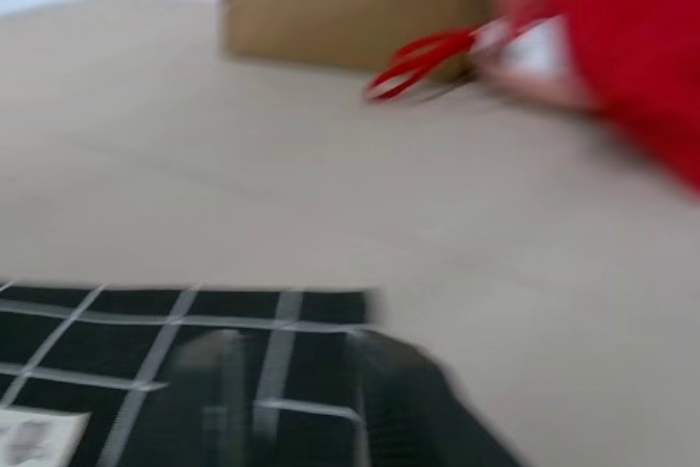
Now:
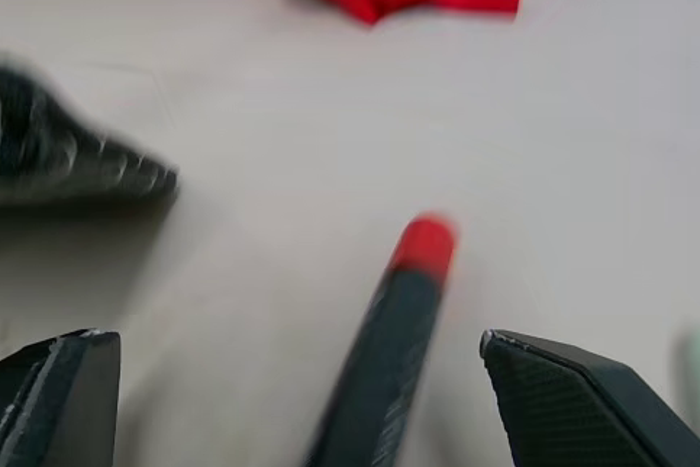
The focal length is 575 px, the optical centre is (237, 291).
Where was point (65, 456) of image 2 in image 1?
on the gripper
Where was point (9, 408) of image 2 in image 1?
on the gripper
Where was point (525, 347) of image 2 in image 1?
on the gripper
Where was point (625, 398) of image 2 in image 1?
on the gripper
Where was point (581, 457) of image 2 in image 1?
on the gripper
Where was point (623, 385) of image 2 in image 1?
on the gripper
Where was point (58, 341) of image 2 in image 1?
on the gripper
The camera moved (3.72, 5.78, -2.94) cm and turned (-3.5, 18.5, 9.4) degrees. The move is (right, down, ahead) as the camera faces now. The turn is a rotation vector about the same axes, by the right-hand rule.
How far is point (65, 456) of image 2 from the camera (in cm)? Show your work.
Match in image 1: it moves with the camera, so can't triangulate
Depth ≈ 6.8 cm
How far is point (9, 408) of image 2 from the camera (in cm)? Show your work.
Match in image 1: it moves with the camera, so can't triangulate
Depth ≈ 6.6 cm
